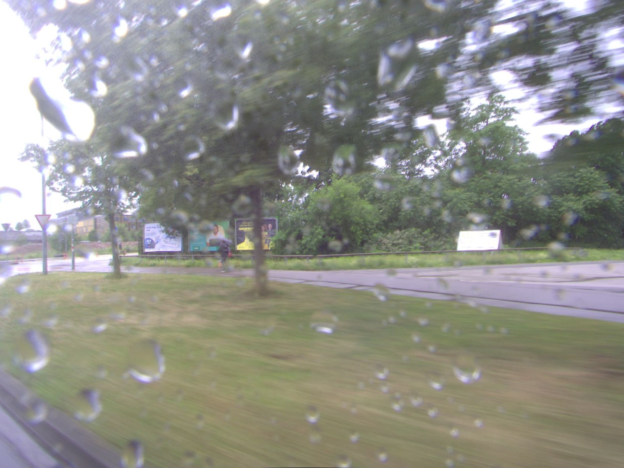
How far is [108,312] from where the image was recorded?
318 inches

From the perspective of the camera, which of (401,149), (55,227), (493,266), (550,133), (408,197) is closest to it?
(550,133)

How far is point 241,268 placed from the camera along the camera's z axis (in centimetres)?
2119

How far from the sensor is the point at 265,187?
22.7 feet

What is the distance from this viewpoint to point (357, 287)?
487 inches

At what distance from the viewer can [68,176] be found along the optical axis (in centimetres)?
1475

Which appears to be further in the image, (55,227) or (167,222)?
(55,227)

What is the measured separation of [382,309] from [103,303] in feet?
22.2

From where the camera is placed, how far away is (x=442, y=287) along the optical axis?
1197 centimetres

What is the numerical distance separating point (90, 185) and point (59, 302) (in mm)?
6093

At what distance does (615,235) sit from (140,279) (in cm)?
4031

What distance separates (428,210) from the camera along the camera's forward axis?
3316 centimetres

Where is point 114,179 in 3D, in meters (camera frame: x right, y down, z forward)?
(-8.33, -2.21, 16.10)

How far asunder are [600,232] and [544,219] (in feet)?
16.8

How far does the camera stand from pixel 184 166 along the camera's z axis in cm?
704

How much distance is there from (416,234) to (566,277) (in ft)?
57.0

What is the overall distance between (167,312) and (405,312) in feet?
17.3

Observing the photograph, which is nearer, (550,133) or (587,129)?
(587,129)

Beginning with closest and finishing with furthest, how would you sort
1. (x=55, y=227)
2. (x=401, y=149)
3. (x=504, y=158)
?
(x=401, y=149) < (x=504, y=158) < (x=55, y=227)

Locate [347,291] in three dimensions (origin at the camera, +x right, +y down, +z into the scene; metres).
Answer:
(1.05, 1.66, 11.37)

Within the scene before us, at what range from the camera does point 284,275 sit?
16719mm

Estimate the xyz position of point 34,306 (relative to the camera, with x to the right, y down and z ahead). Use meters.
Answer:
(-6.24, 1.57, 8.49)
